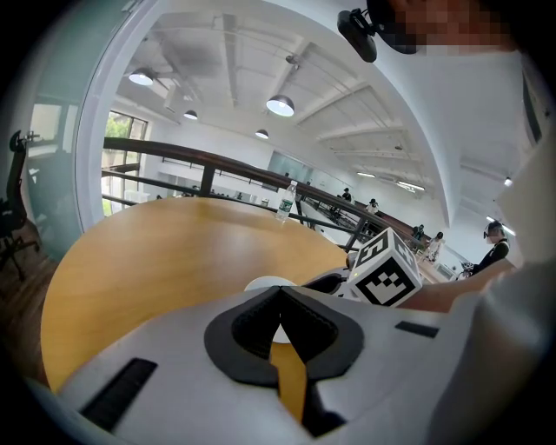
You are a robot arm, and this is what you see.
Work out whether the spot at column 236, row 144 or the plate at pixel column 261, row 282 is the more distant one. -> The spot at column 236, row 144.
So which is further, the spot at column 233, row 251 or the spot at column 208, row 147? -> The spot at column 208, row 147.
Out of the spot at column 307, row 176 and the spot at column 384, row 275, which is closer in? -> The spot at column 384, row 275.
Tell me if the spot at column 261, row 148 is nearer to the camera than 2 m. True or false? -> False.
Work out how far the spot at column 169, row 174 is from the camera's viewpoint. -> Roughly 4.79 m.
